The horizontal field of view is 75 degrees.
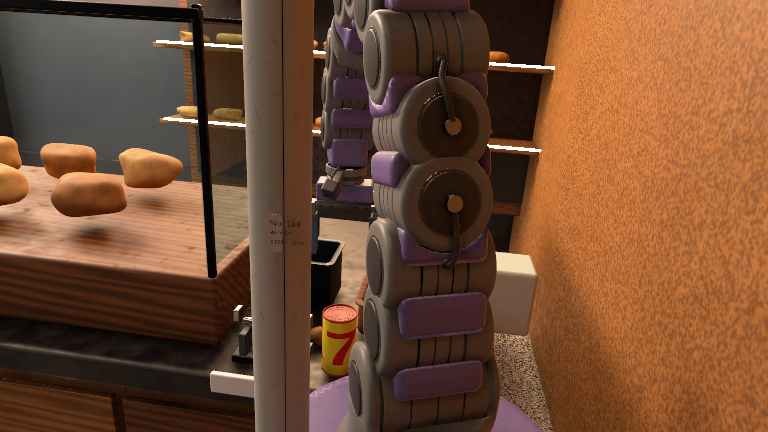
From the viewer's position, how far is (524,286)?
1105mm

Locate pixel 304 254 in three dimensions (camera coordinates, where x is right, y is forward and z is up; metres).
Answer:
(-0.066, 0.415, -0.032)

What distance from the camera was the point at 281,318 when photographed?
0.421m

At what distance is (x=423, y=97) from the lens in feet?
1.419

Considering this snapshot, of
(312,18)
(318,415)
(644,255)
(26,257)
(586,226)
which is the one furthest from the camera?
(586,226)

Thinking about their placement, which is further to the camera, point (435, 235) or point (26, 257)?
point (26, 257)

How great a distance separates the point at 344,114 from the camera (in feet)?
2.533

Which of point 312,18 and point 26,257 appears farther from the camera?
point 26,257

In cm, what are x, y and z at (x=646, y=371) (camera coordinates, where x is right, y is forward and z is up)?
(70.3, 133.1, -41.7)

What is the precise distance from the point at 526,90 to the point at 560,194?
1.156 metres

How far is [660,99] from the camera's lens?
1420mm

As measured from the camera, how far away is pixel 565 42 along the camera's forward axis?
273.8 cm

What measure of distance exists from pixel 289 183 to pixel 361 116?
0.418m

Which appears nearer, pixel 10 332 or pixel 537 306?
pixel 10 332

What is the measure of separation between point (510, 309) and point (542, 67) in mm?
2235

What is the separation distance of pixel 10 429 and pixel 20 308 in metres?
0.291

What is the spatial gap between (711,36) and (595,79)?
93.6cm

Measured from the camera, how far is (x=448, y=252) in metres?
0.465

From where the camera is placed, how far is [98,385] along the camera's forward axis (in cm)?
106.5

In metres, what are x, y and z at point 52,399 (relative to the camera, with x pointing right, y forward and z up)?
(-0.717, 1.075, -0.397)

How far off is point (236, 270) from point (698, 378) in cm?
103.3

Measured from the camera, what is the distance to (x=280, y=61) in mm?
352

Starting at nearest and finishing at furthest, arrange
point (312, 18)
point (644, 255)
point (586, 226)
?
1. point (312, 18)
2. point (644, 255)
3. point (586, 226)
